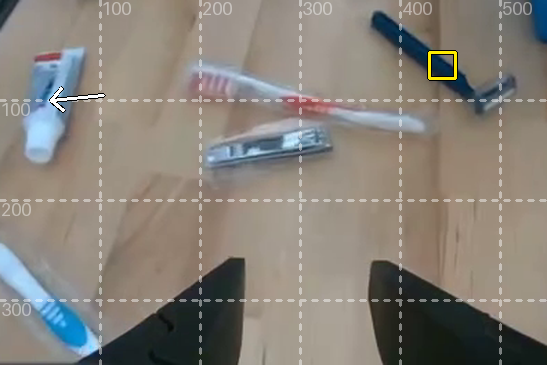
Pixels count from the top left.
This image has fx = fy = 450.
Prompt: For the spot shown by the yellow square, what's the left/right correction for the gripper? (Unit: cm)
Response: 10.4 centimeters right, roughly.

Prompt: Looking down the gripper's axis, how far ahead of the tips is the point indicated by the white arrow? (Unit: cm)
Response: Approximately 19.9 centimeters.

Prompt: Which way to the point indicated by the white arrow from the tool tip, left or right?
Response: Left, I think.

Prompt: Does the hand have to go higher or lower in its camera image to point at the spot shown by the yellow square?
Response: Up, in its own frame.

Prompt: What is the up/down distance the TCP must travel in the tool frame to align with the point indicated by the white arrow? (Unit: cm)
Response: Estimate: 1.4 centimeters up.

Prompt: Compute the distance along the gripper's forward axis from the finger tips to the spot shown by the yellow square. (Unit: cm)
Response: 22.2 centimeters.

